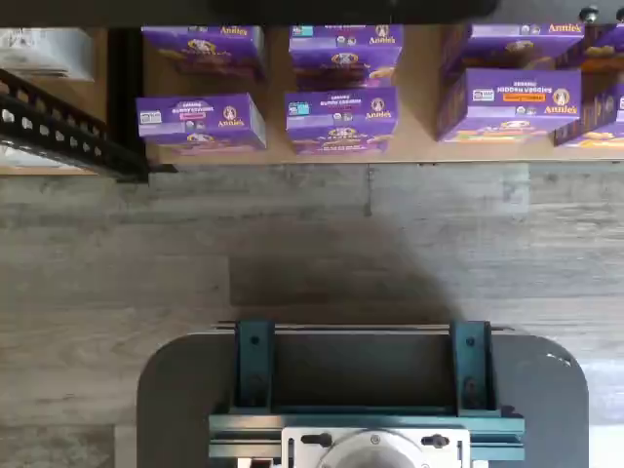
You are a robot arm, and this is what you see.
> I'd like the distance from the camera to the spot at pixel x=555, y=291.
A) 631 millimeters
B) 978 millimeters
C) 1517 millimeters
B) 978 millimeters
> What depth does the camera see the spot at pixel x=505, y=58 at?
A) 791 millimeters
B) 515 millimeters
A) 791 millimeters
> Depth estimate for the spot at pixel x=51, y=320, please.
A) 1989 millimeters
B) 3940 millimeters
C) 1004 millimeters
C) 1004 millimeters
> In this picture, how far from the camera is the spot at pixel x=290, y=109?
A) 716 millimeters
B) 348 millimeters
A) 716 millimeters
> quick check: the spot at pixel x=557, y=208 or the spot at pixel x=26, y=70 closer to cam?
A) the spot at pixel x=557, y=208
B) the spot at pixel x=26, y=70
B) the spot at pixel x=26, y=70
> Along the viewing direction, how far away is the spot at pixel x=453, y=151?
A) 541 millimeters
B) 908 millimeters
B) 908 millimeters
> Could you tell me how far apart the spot at pixel x=453, y=151 and the spot at pixel x=51, y=320 really are?
A) 1521 millimeters
B) 722 millimeters
B) 722 millimeters
